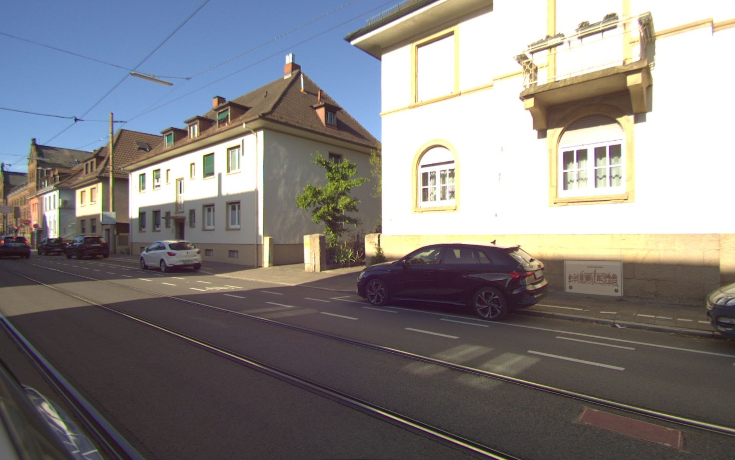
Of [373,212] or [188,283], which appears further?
[373,212]

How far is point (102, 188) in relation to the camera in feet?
117

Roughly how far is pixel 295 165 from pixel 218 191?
4861mm

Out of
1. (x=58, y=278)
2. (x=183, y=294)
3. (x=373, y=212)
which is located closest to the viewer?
(x=183, y=294)

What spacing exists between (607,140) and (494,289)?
4895 millimetres

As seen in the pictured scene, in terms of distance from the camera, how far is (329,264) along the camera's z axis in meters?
16.3

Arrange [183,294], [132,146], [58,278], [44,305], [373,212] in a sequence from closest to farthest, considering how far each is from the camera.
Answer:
[44,305], [183,294], [58,278], [373,212], [132,146]

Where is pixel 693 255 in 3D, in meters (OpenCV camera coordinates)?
(6.78, 0.52, 7.80)

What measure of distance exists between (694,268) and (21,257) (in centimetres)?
3713

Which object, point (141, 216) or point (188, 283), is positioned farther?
point (141, 216)

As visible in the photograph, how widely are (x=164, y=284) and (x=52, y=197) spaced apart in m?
49.4

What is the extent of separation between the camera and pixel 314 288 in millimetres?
12638

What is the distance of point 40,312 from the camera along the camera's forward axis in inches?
311

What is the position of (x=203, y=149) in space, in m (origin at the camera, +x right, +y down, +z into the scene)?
(-9.36, -4.54, 22.61)

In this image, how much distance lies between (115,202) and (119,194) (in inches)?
34.8

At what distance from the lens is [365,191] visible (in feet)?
79.9

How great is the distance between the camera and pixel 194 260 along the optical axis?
17516 mm

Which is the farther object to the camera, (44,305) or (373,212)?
(373,212)

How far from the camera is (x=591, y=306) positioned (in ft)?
27.2

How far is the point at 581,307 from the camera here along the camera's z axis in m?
8.31

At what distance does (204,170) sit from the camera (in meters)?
22.7

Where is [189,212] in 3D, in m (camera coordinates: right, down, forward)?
(-10.65, -0.99, 23.61)

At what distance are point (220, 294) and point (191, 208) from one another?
14472 mm
